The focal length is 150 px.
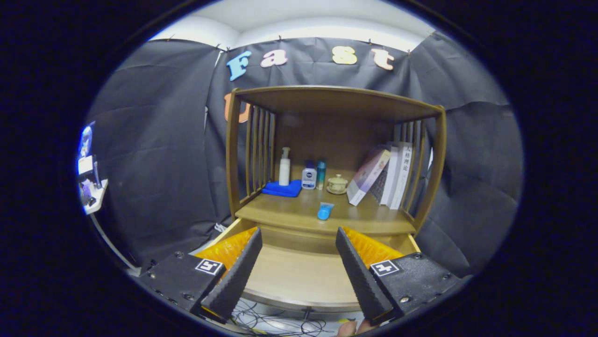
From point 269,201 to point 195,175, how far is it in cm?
86.9

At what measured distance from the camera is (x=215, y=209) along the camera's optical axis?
1.160 metres

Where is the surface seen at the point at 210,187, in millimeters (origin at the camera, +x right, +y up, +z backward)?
(-790, -162, -1099)

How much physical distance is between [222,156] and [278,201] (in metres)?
0.856

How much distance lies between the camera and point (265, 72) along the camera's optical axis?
918mm

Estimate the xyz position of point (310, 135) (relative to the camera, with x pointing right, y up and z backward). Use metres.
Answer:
(0.031, 0.173, -0.638)

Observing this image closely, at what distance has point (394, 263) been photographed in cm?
6.2

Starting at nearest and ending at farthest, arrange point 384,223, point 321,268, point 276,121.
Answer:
point 321,268
point 384,223
point 276,121

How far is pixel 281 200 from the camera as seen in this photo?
1.681 ft

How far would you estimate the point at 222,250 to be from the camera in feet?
0.290

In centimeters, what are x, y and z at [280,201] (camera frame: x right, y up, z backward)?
(-8.0, -11.9, -50.7)

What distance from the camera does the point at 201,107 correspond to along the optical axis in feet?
2.886

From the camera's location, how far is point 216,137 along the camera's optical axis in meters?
1.047

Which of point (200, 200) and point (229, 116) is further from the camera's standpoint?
point (200, 200)

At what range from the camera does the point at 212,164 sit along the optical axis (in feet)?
3.484

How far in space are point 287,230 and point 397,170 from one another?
443 millimetres

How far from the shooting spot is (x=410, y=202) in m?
0.378

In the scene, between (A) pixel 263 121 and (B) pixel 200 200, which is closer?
(A) pixel 263 121

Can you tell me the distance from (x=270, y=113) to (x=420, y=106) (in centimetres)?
53.4

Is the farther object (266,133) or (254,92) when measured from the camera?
(266,133)

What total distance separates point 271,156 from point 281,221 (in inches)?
14.49

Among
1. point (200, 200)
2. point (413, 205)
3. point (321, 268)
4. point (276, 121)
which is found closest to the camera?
point (321, 268)

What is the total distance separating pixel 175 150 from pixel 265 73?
0.949 metres
